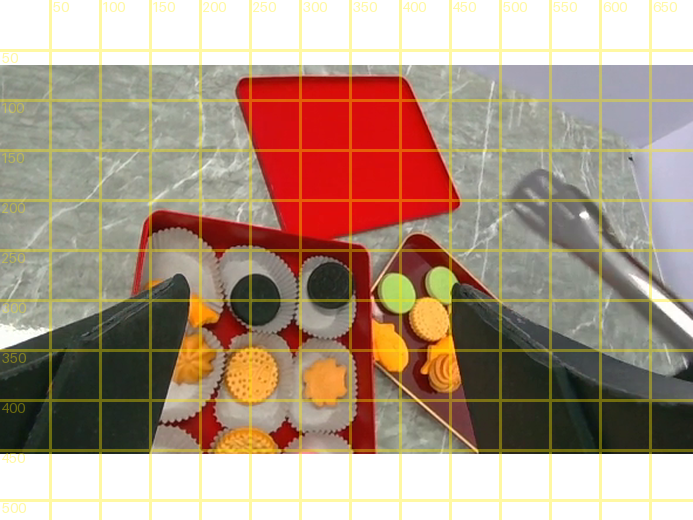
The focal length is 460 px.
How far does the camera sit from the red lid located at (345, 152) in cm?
54
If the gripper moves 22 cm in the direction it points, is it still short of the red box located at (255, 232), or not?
No.
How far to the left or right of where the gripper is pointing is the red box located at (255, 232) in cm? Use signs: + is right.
-7
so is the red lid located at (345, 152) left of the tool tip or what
No.
